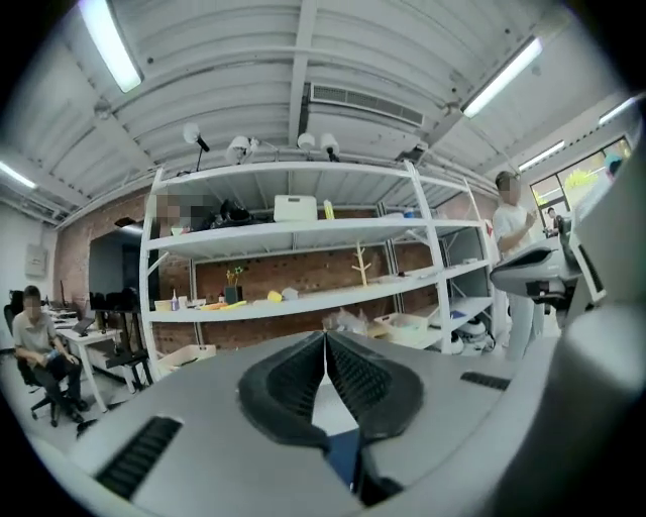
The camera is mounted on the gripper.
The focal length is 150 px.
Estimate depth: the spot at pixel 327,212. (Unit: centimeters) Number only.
107.0
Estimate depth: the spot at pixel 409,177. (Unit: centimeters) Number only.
104.6
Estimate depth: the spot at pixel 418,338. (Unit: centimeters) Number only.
82.6
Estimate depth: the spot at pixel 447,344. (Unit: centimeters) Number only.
86.2
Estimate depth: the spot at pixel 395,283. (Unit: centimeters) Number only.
92.2
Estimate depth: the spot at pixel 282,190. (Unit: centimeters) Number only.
112.2
